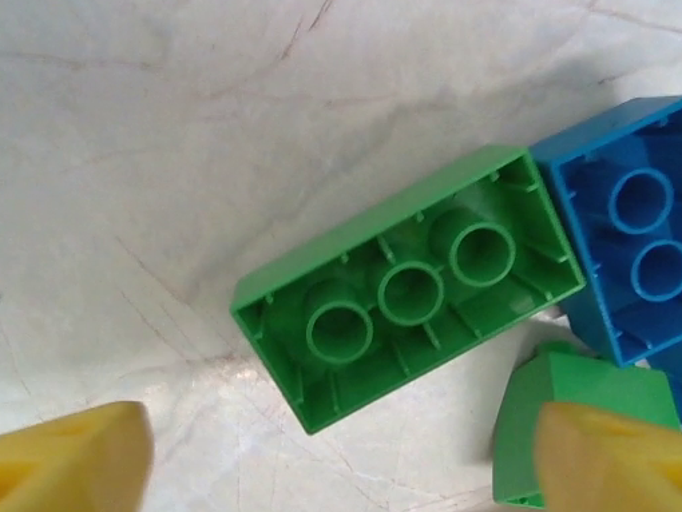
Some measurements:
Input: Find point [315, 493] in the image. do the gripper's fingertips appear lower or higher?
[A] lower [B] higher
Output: B
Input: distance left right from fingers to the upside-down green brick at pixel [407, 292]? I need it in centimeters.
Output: right by 1.4 cm
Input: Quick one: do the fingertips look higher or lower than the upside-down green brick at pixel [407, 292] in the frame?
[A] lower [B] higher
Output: A
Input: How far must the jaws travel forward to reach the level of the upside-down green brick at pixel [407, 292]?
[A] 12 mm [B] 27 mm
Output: B
